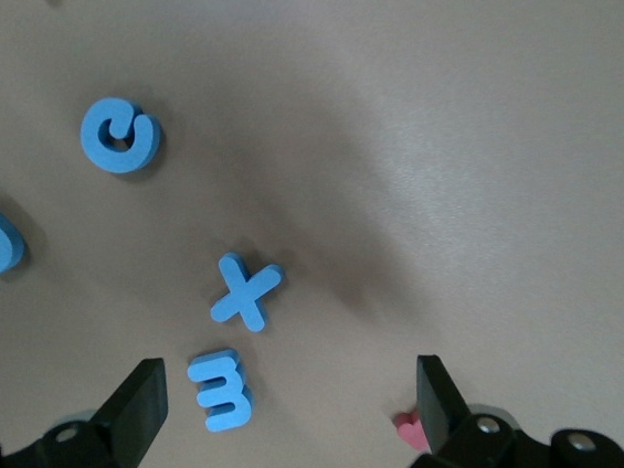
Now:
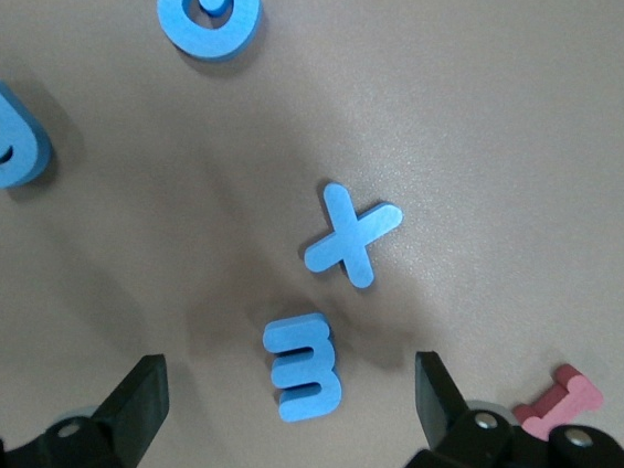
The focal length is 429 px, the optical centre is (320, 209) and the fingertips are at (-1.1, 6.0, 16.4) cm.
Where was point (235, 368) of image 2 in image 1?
[175, 392]
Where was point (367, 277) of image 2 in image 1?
[259, 324]
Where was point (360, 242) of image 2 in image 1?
[250, 298]
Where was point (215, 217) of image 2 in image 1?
[145, 283]
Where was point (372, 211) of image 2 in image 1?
[257, 274]
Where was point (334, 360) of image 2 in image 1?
[242, 385]
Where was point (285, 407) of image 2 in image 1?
[210, 421]
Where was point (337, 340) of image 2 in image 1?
[246, 369]
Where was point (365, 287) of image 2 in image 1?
[258, 331]
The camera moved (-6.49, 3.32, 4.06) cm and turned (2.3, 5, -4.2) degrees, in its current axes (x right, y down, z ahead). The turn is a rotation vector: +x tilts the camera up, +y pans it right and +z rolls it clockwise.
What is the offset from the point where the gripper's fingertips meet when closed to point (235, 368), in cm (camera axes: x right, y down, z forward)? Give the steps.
In image 1: (175, 392)
Lens distortion: small
Corrected for the turn = (175, 392) rotated by (-2.3, -5, 4.2) degrees = (114, 407)
Disparity in x = 114 - 235 = -121 px
Pixels from centre = 114 - 320 = -206 px
Depth = (focal length * move right - pixels from centre * move ahead) / disparity = (429 * (-6.49) - (-206) * 4.06) / (-121) = (-2784.21 - (-836.36)) / (-121) = -1947.85 / (-121) = 16.1 cm
Right of the camera = (x - centre x) * depth / focal length = (235 - 320) * 16.1 / 429 = -3.2 cm
Down from the camera = (y - centre y) * depth / focal length = (368 - 209) * 16.1 / 429 = 6.0 cm
From the fingertips = (right, down, depth) - fingertips = (-3.2, 6.0, 16.1) - (-1.1, 6.0, 16.4) = (-2.1, 0.0, -0.3) cm
Between the fingers? maybe
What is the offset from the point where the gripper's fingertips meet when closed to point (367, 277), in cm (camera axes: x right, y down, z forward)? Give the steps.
In image 1: (259, 324)
Lens distortion: small
Corrected for the turn = (259, 324) rotated by (-2.3, -5, 4.2) degrees = (210, 339)
Disparity in x = 210 - 367 = -157 px
Pixels from centre = 210 - 320 = -110 px
Depth = (focal length * move right - pixels from centre * move ahead) / disparity = (429 * (-6.49) - (-110) * 4.06) / (-157) = (-2784.21 - (-446.6)) / (-157) = -2337.61 / (-157) = 14.9 cm
Right of the camera = (x - centre x) * depth / focal length = (367 - 320) * 14.9 / 429 = 1.6 cm
Down from the camera = (y - centre y) * depth / focal length = (277 - 209) * 14.9 / 429 = 2.4 cm
From the fingertips = (right, down, depth) - fingertips = (1.6, 2.4, 14.9) - (-1.1, 6.0, 16.4) = (2.7, -3.6, -1.5) cm
Between the fingers? no
